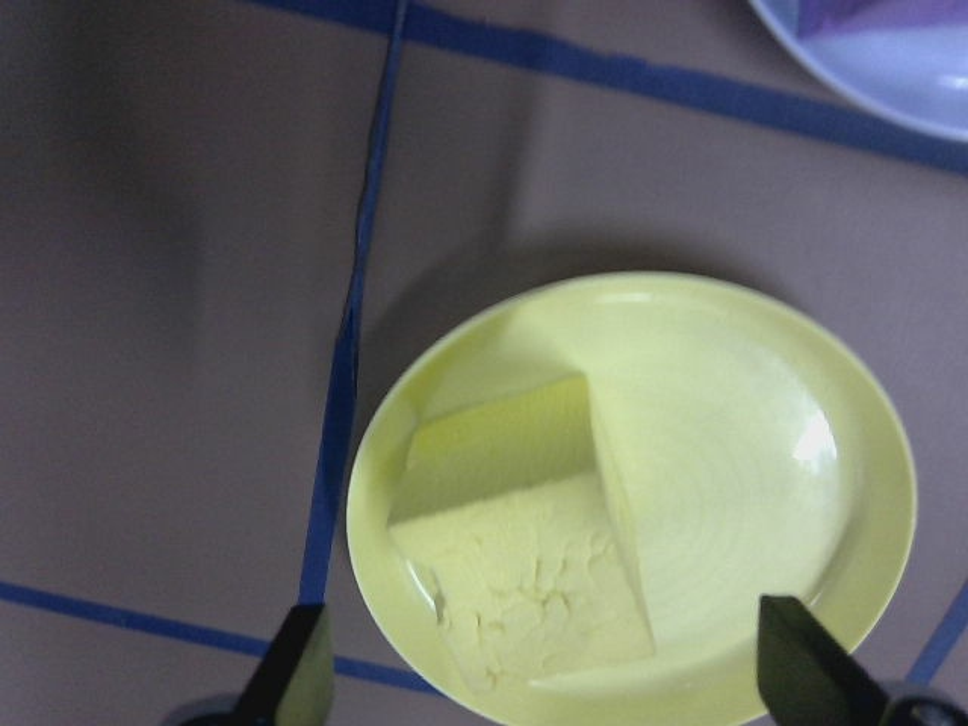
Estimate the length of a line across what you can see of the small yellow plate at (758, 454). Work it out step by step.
Physical size ≈ 18.2 cm
Opposite edges: (348, 499), (917, 499)
Size in pixels = 917 - 348 = 569 px
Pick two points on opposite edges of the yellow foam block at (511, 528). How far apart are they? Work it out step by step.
Physical size ≈ 8.1 cm
Opposite edges: (475, 409), (556, 672)
Size in pixels = √((556 - 475)² + (672 - 409)²) = 275 px
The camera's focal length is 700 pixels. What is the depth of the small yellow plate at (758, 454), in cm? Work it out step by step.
Depth = focal length × physical size / size in pixels = 700 × 18.2 / 569 = 22.4 cm
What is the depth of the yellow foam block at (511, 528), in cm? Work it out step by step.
Depth = focal length × physical size / size in pixels = 700 × 8.1 / 275 = 20.6 cm
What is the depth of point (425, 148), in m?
0.207
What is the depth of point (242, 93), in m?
0.204
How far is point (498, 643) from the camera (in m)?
0.199
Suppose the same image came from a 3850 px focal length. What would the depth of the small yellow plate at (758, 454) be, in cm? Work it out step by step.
Depth = focal length × physical size / size in pixels = 3850 × 18.2 / 569 = 123.1 cm
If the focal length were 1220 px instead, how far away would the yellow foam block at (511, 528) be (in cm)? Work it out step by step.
Depth = focal length × physical size / size in pixels = 1220 × 8.1 / 275 = 35.9 cm
